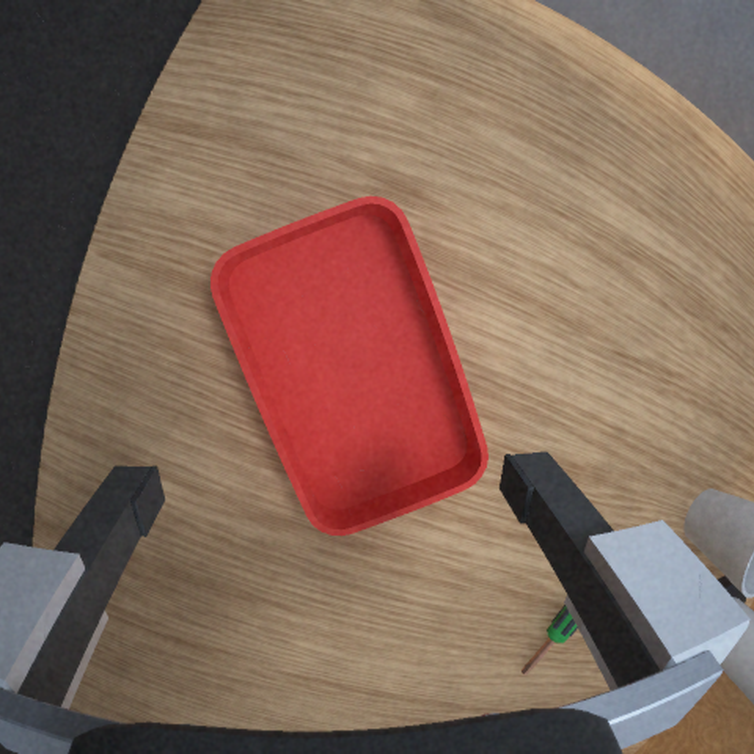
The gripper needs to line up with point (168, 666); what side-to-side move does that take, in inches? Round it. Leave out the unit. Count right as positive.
-5
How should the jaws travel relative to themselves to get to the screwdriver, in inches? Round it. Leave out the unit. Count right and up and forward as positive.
[+7, -8, +3]
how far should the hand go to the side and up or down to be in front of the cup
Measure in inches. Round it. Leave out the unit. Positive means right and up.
[+11, -4]
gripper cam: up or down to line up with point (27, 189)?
up
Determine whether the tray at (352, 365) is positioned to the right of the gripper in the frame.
Yes.
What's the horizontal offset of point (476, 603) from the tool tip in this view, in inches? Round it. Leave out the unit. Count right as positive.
+4
